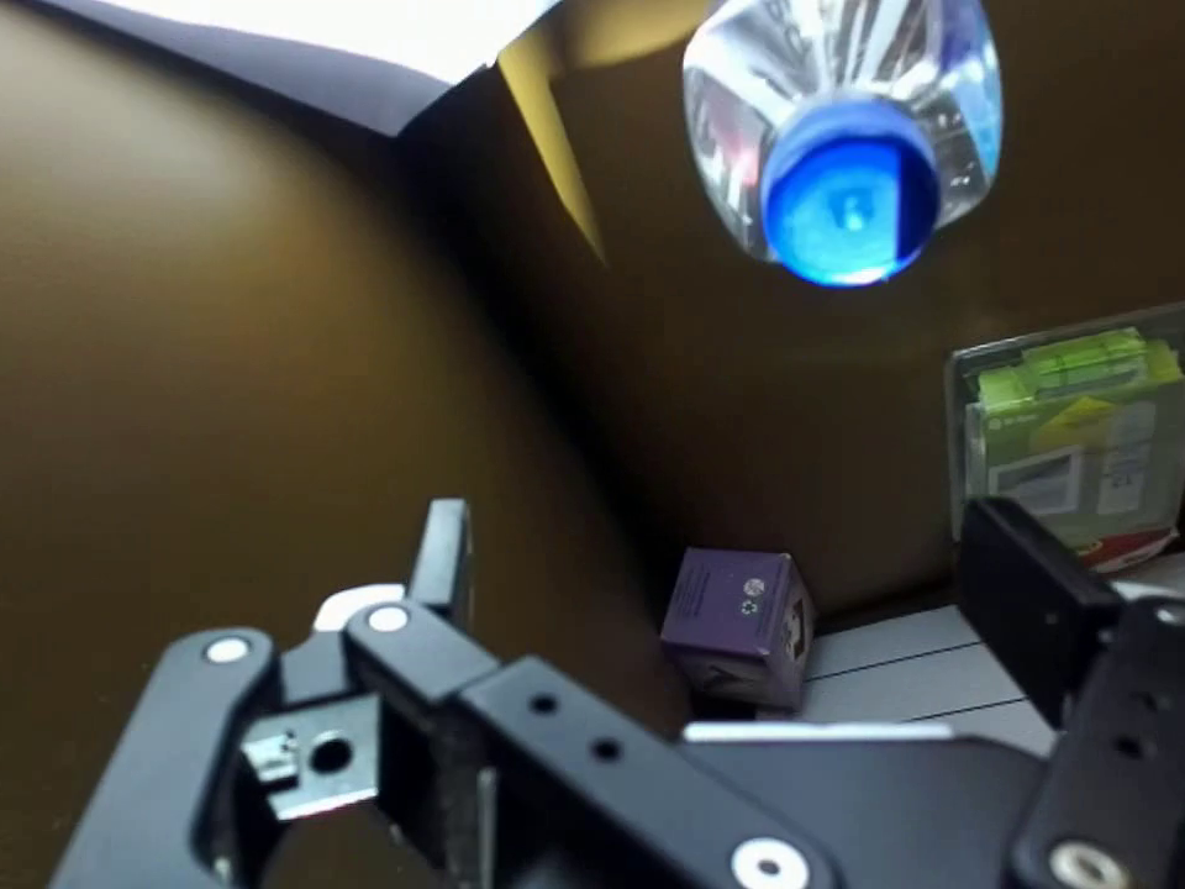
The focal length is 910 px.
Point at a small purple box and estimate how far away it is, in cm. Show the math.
Pixel: (738, 624)
Edges: (726, 697), (751, 551)
Size in the image = sqrt((751 - 726)^2 + (697 - 551)^2) = 148 px
Physical size ≈ 8.3 cm
Distance = focal length * physical size / size in the image = 910 * 8.3 / 148 = 51.0 cm
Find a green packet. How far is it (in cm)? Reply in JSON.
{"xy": [1094, 431], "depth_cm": 36.2}
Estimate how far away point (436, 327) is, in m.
0.356
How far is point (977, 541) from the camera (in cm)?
15.5
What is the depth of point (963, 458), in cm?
39.5
